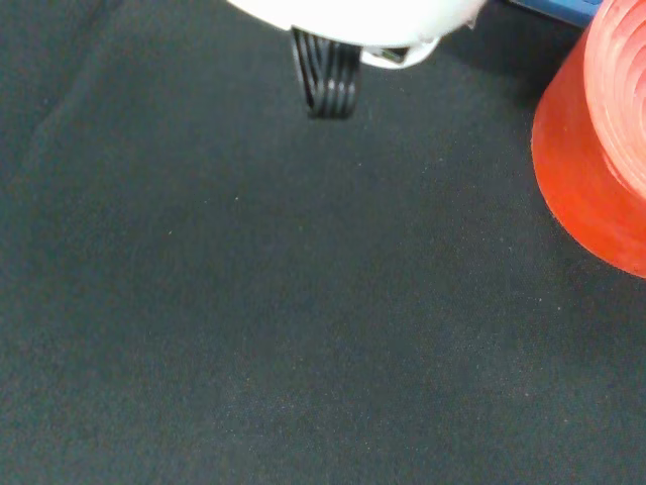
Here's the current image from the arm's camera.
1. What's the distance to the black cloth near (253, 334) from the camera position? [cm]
20.9
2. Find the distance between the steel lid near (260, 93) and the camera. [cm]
not in the image
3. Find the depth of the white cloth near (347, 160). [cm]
no white cloth visible
